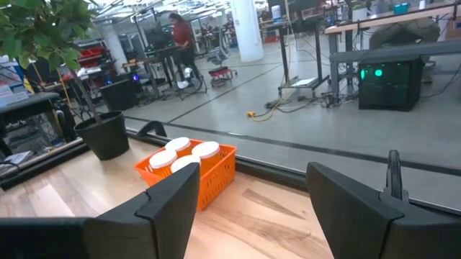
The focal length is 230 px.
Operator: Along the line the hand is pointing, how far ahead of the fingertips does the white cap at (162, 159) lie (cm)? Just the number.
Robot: 24.5
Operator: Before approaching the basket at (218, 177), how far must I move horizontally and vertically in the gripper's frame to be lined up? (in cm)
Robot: left: 3.0 and down: 13.5
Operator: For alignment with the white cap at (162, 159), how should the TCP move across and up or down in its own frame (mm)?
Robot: left: 123 and down: 121
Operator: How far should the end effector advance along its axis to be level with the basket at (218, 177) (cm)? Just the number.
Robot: 21.2
